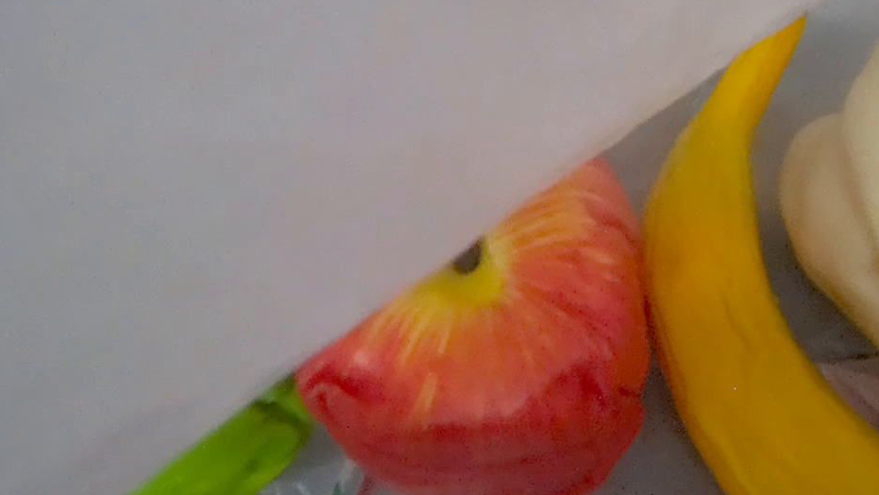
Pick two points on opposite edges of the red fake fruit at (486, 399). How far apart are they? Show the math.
Actual span ~ 5.1 cm
Endpoints: (376, 479), (642, 287)
Span in pixels = sqrt((642 - 376)**2 + (479 - 287)**2) = 328 px
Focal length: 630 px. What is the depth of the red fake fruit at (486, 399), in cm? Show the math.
Distance from the camera = focal length * actual span / span in pixels = 630 * 5.1 / 328 = 9.8 cm
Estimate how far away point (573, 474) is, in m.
0.109
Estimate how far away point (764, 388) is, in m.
0.120
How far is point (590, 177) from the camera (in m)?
0.105
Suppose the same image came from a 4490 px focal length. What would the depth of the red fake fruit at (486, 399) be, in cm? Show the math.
Distance from the camera = focal length * actual span / span in pixels = 4490 * 5.1 / 328 = 69.8 cm
